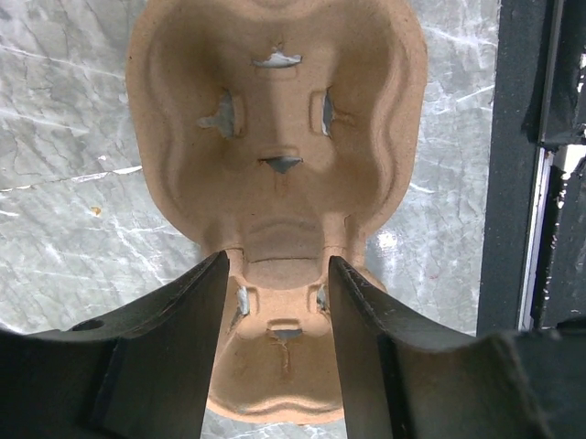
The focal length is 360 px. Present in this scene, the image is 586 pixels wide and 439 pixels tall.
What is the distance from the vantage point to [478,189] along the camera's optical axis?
0.192 meters

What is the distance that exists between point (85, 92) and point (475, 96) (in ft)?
0.602

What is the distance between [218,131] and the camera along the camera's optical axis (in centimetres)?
16.6

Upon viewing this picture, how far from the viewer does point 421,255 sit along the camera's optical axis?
20.8 cm

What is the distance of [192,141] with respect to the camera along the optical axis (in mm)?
146

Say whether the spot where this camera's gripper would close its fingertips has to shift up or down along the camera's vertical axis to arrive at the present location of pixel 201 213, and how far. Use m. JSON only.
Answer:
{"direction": "up", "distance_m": 0.021}

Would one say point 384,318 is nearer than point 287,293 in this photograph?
Yes

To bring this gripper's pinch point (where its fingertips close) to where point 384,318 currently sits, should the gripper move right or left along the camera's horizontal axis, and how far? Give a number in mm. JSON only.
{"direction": "right", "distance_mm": 27}

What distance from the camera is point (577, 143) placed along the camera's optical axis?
0.596ft

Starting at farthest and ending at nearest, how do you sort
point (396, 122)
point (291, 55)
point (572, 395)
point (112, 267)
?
1. point (112, 267)
2. point (291, 55)
3. point (396, 122)
4. point (572, 395)

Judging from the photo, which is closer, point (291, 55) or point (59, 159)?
point (291, 55)

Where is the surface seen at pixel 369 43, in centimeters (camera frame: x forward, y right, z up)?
(12.6, 2.8, 6.3)

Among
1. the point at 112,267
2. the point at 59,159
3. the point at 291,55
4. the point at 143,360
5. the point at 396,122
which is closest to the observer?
the point at 143,360

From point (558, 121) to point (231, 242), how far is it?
17.3cm

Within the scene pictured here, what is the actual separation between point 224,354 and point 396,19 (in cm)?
17.3

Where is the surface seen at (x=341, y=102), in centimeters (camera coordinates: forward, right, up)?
(15.6, 2.2, 5.2)

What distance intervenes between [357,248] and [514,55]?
118 millimetres

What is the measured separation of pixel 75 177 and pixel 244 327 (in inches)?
4.82

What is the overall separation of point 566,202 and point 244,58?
0.614 ft

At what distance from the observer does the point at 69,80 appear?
0.161 meters

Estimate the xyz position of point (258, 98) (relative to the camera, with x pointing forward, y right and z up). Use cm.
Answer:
(16.6, -1.5, 5.7)

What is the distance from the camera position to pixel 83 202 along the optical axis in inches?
7.30

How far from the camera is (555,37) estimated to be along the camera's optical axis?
0.537ft

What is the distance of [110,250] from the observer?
0.198 meters

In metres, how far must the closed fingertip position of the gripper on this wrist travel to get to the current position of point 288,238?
0.012

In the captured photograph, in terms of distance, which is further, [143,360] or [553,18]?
[553,18]

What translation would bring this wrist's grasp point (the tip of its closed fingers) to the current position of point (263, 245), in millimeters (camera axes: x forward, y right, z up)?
(1, -6, 8)
